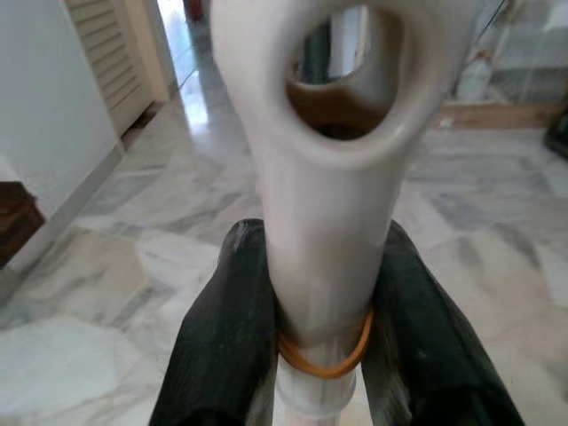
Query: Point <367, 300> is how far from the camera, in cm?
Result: 6.9 centimeters
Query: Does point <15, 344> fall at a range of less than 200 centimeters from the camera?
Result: Yep
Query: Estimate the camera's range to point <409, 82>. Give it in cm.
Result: 6.9 centimeters
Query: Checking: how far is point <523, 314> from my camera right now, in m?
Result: 0.920 meters
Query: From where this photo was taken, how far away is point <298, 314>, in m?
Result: 0.067 meters
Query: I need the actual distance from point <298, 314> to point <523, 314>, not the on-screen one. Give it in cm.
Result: 107.2 centimeters
